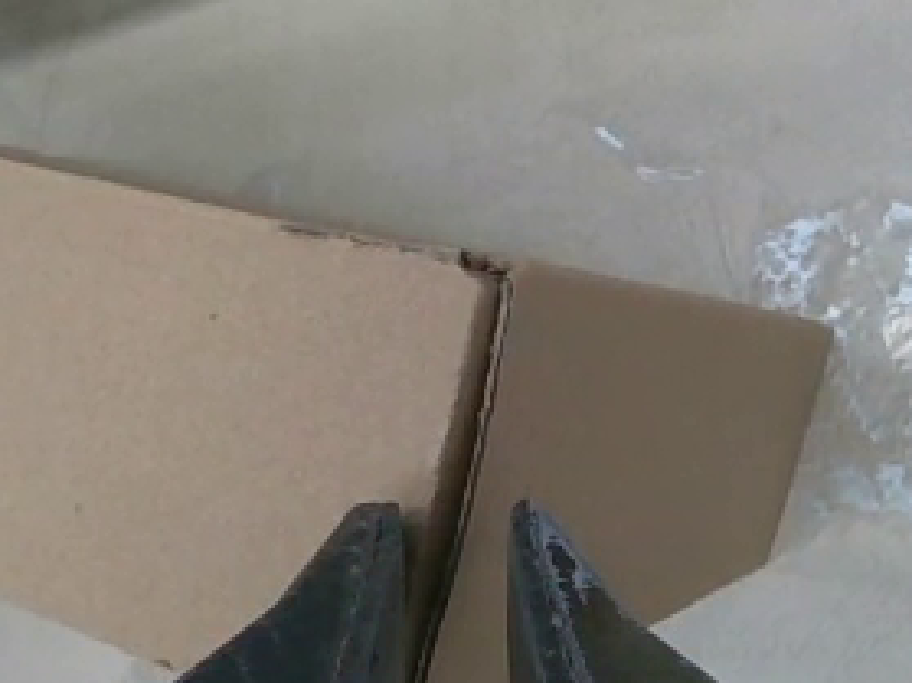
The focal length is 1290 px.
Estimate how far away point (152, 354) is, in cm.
16.6
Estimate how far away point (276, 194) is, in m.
0.382
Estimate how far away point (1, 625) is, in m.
0.423
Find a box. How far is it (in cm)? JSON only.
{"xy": [99, 400], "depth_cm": 16.9}
